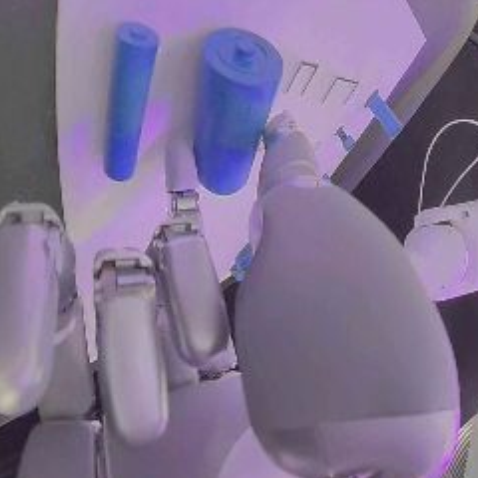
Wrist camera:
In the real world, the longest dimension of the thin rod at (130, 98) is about 49 millimetres.
